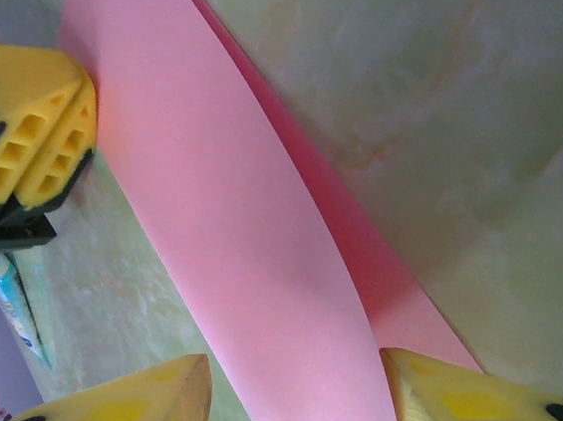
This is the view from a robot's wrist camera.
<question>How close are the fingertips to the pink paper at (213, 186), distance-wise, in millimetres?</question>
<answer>68 mm</answer>
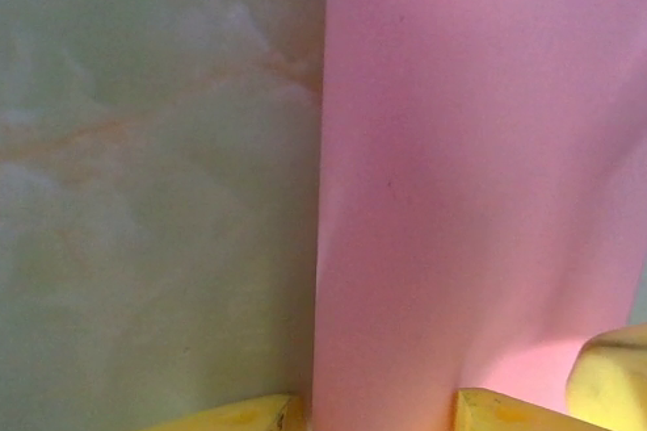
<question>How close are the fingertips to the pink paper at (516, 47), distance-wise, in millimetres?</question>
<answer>63 mm</answer>
